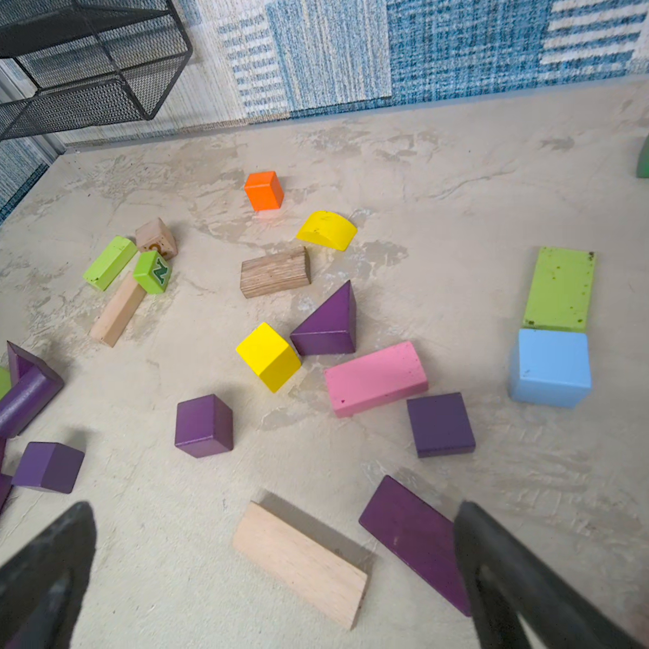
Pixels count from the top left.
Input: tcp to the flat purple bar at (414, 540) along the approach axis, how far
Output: 57 mm
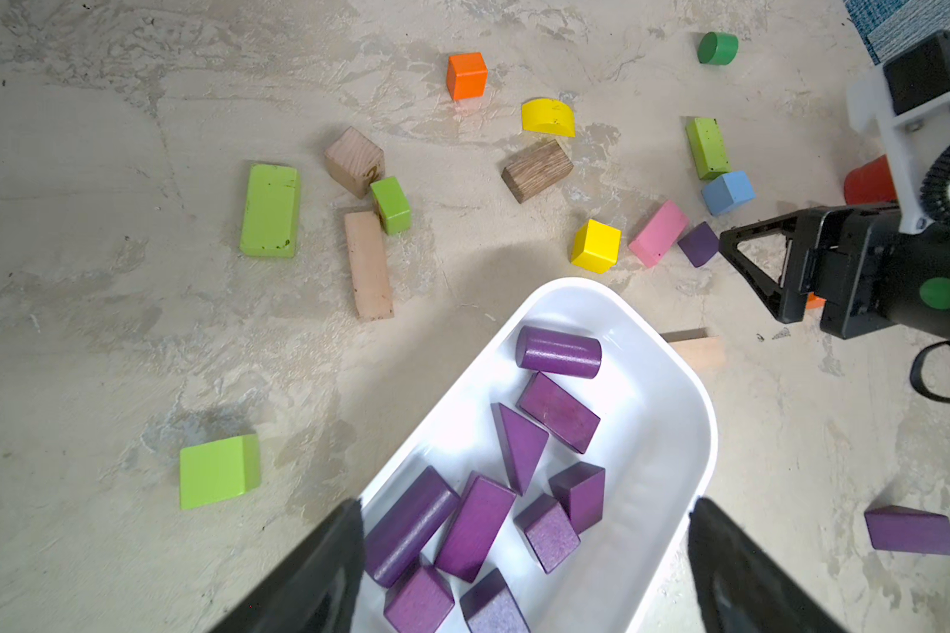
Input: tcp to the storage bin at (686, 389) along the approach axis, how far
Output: 154 mm
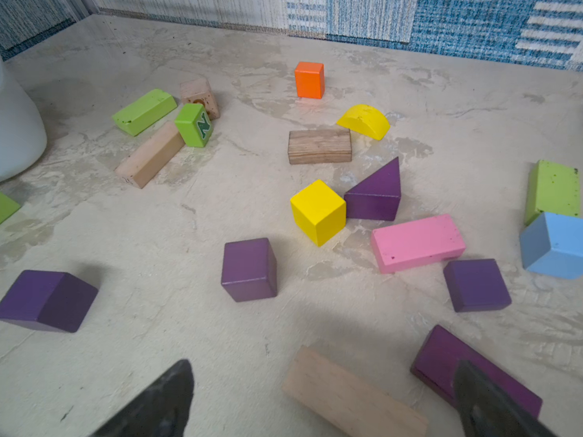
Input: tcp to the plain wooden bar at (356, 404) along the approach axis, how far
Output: 24 mm
